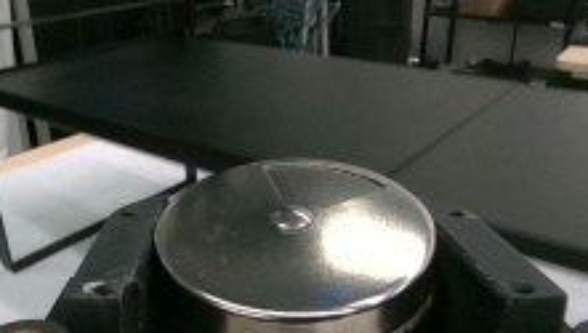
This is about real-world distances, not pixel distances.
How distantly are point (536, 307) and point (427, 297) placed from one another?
0.01 meters

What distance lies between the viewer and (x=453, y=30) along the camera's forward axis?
10.858 ft

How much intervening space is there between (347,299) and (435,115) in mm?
253

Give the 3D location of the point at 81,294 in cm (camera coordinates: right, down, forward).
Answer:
(-2.6, 1.6, 6.8)

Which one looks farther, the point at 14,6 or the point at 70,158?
the point at 14,6

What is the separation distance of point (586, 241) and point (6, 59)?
1.93 metres

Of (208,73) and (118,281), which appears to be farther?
(208,73)

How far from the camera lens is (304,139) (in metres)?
0.28

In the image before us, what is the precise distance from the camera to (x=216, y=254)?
0.08 m

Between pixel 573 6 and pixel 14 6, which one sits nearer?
pixel 14 6

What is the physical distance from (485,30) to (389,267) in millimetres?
3370

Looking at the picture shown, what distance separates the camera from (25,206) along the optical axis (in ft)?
1.75

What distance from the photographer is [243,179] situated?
0.10m

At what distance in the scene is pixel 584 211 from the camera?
0.702ft

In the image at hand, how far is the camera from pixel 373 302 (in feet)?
0.24

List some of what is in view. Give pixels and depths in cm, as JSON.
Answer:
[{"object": "shiny steel canister", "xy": [291, 331], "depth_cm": 7.0}]

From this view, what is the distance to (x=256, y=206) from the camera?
9.2cm

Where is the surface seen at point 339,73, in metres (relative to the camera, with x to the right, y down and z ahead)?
(0.029, -0.062, 0.398)
